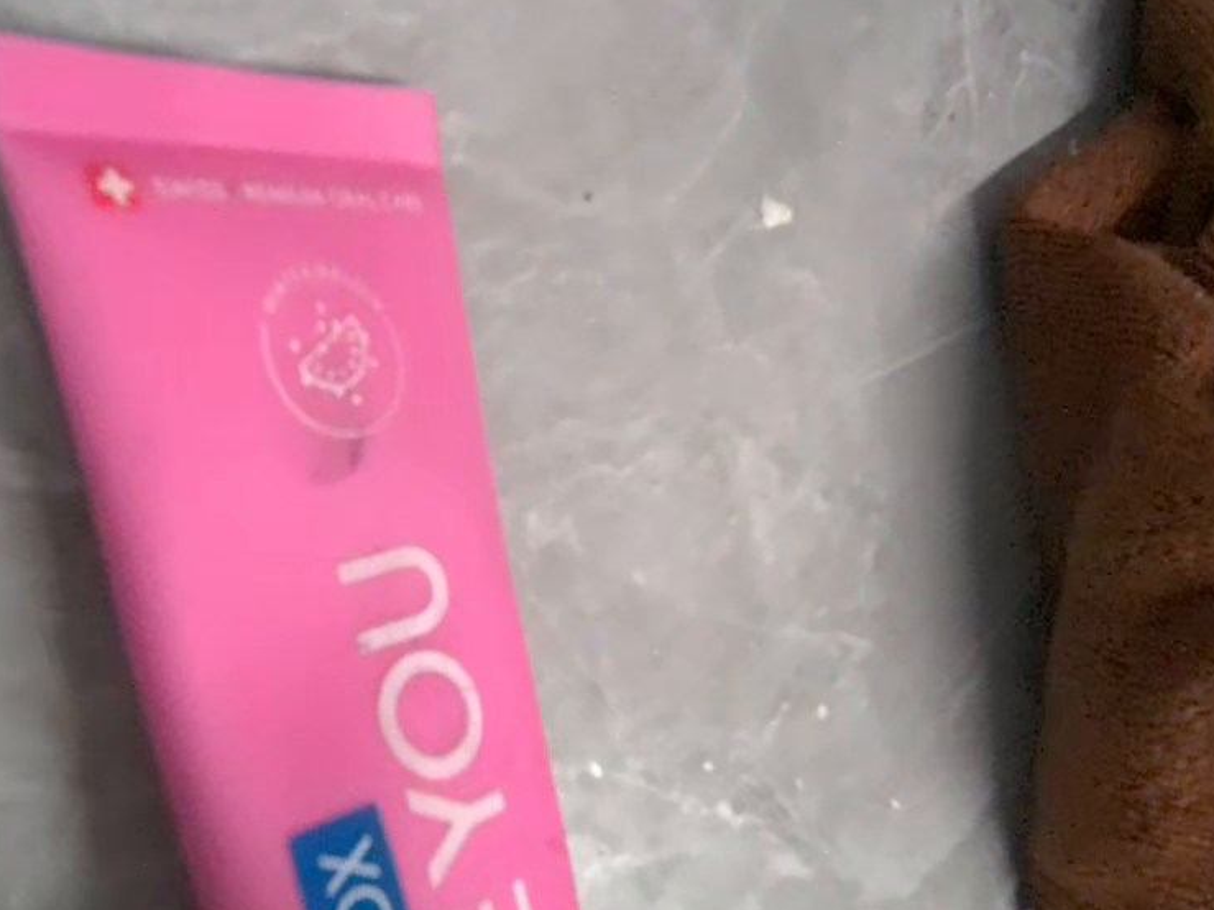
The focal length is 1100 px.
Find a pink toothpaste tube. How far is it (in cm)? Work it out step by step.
Pixel: (225, 209)
Edges: (174, 814), (538, 717)
Span in the image = √((538 − 174)² + (814 − 717)²) = 377 px
Actual span ≈ 3.0 cm
Distance = focal length × actual span ÷ span in the image = 1100 × 3.0 ÷ 377 = 8.8 cm
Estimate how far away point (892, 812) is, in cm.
15.0
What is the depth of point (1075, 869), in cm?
15.7
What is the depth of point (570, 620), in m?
0.119
